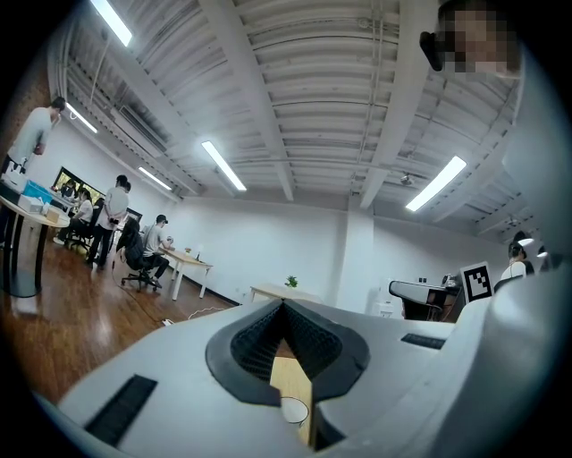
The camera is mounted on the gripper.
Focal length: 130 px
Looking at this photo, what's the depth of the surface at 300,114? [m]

1.45 meters

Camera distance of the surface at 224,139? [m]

2.08 meters

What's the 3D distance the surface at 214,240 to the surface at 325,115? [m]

3.48 meters

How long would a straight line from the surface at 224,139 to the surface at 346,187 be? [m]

2.54 meters

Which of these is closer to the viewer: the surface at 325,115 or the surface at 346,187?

the surface at 325,115

